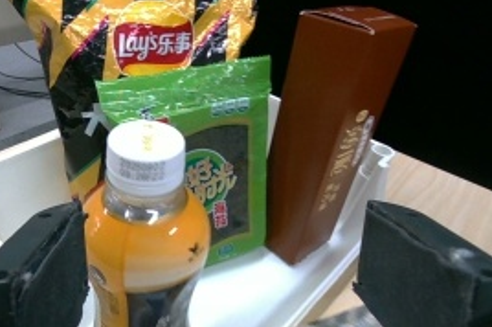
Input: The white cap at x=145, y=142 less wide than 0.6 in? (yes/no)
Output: no
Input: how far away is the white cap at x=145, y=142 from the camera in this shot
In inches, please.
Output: 5.9
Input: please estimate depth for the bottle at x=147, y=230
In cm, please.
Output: 15.8
